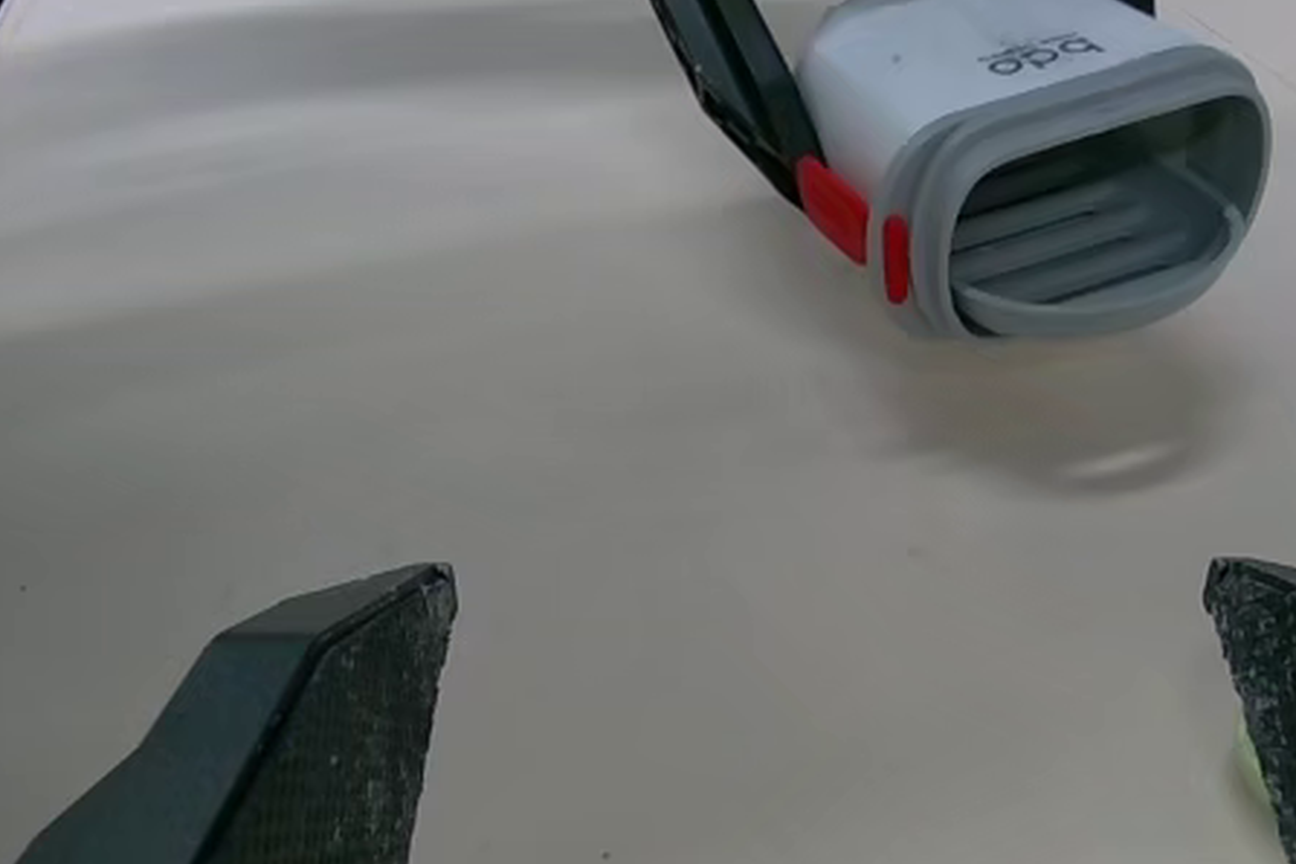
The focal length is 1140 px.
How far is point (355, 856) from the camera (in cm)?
7.6
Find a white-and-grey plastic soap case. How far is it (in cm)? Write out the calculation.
Pixel: (1016, 181)
Edge pixels: (824, 149), (1268, 149)
Apparent size = 1268 − 824 = 444 px
True size ≈ 8.0 cm
Distance = focal length × true size ÷ apparent size = 1140 × 8.0 ÷ 444 = 20.5 cm
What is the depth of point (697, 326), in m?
0.243
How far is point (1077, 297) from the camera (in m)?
0.201
